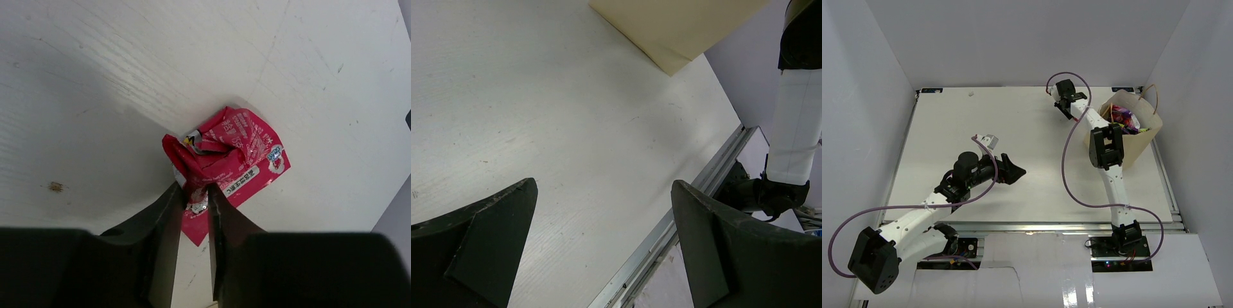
the metal rail seen at [666, 229] left/right of gripper ... right
the metal rail seen at [666, 229] approach depth from the jaw tips (centimetres) ... 8.1
